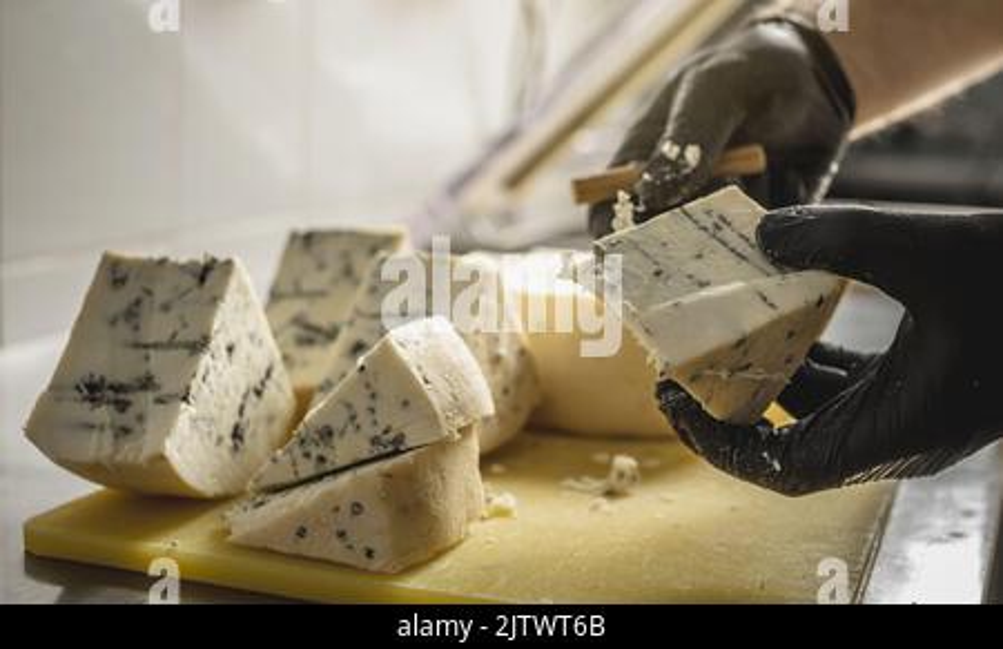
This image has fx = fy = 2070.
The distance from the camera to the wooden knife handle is 958 mm.
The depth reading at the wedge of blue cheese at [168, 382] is 889 mm.
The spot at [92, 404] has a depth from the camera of 885 mm.
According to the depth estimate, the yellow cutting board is 862 mm from the camera.
